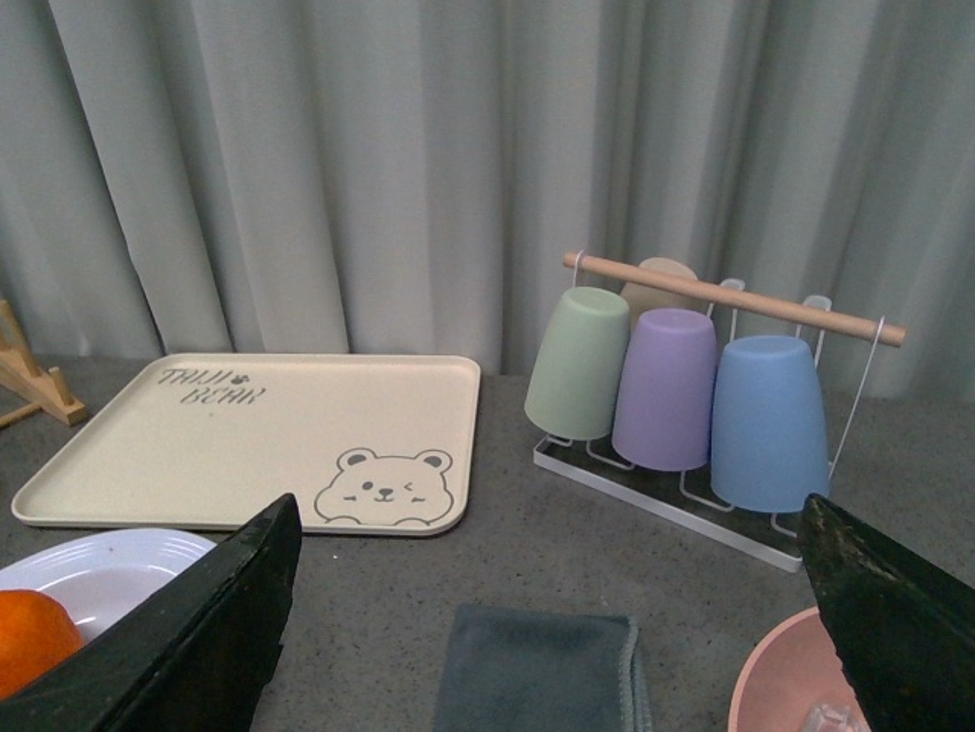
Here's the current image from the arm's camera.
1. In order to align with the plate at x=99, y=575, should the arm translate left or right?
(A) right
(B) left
B
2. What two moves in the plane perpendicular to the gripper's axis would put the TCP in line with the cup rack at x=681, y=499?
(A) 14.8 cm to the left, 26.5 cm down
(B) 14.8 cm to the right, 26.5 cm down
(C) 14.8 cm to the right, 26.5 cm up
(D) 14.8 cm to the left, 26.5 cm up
B
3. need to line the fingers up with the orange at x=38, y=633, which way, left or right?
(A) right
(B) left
B
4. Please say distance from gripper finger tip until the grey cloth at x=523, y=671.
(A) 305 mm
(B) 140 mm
A
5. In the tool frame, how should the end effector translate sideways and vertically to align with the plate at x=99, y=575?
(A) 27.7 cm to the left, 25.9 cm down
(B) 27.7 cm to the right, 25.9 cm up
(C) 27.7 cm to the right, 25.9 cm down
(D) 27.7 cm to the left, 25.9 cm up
A
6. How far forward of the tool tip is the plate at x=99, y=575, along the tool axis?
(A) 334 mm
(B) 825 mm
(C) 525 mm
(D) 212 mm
D
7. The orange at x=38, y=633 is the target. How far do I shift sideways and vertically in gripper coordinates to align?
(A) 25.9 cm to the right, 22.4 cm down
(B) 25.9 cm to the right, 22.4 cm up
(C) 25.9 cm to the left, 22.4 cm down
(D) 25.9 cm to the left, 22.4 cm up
C
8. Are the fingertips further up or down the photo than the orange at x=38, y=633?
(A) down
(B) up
B
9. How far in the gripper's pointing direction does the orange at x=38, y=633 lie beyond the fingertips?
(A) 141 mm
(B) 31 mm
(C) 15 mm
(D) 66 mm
A
